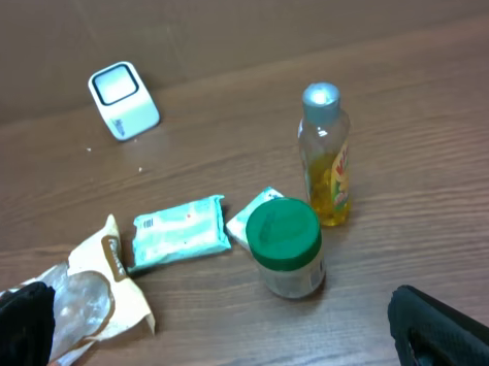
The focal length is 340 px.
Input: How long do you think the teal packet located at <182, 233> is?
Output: 0.116 meters or so.
